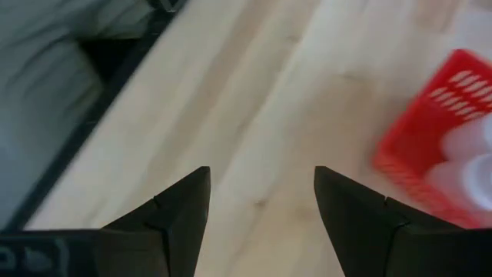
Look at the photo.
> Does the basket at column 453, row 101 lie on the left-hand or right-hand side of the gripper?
Right
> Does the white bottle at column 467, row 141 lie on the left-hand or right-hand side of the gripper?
Right
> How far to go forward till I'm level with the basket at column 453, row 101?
11.8 centimeters
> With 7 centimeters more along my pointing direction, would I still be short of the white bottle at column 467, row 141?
Yep
